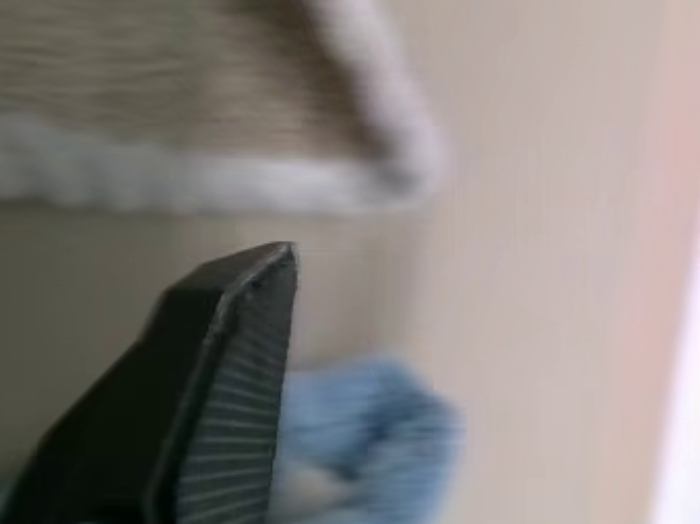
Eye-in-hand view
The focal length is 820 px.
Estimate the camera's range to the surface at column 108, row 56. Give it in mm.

90 mm

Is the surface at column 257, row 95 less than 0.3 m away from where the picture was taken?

Yes

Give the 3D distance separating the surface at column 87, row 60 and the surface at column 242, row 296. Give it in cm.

3.2 cm

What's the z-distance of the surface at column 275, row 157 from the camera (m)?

0.119 m

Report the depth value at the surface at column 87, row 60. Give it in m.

0.088 m

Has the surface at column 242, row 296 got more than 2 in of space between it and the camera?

Yes

